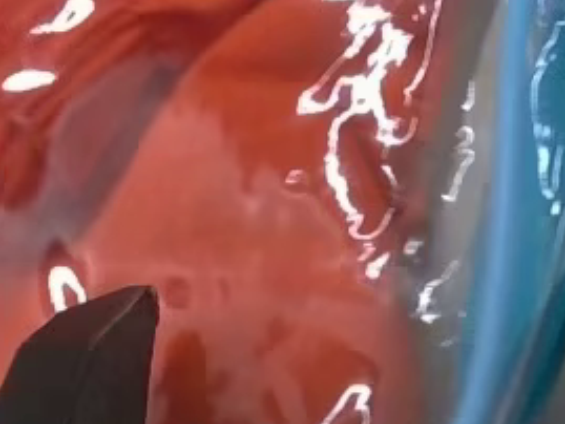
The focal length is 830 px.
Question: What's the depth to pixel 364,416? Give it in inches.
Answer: 3.9 inches

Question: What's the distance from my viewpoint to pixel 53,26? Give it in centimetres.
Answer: 14.2 centimetres

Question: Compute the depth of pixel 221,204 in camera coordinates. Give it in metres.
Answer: 0.118 metres

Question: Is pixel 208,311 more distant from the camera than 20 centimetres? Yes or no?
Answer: no

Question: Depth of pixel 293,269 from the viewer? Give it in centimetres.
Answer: 10.9 centimetres

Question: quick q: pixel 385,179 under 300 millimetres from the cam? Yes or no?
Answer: yes

